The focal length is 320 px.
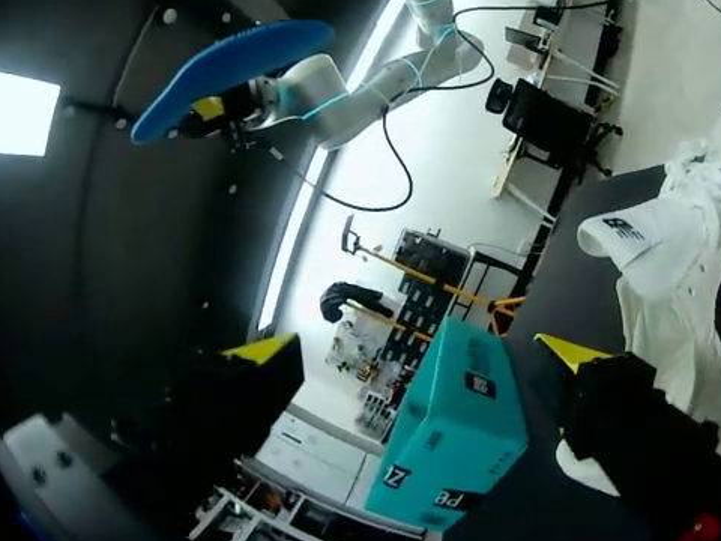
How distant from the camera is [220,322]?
3.864m

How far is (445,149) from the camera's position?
9.573ft

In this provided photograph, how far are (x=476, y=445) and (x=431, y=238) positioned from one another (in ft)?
8.430

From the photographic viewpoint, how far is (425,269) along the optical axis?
9.283 feet

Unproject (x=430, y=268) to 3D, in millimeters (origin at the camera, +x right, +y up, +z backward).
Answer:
(628, 17, -2815)

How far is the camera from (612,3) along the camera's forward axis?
1709 millimetres

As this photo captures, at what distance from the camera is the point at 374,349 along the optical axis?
3.636 m

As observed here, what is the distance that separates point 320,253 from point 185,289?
5.429 feet

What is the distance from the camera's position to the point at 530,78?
7.770ft

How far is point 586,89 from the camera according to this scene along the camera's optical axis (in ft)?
7.263

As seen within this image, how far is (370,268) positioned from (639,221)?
3327mm

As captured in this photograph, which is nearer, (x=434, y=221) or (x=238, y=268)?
(x=434, y=221)

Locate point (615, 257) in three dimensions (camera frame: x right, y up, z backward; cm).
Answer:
(11.8, 0.2, -11.3)

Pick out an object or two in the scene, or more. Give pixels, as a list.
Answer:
- shoe (708, 281)

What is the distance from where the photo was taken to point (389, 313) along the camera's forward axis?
113.91 inches

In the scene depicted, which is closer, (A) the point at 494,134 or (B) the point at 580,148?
(B) the point at 580,148

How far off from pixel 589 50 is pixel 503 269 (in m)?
2.624

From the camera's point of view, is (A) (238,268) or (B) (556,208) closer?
(B) (556,208)
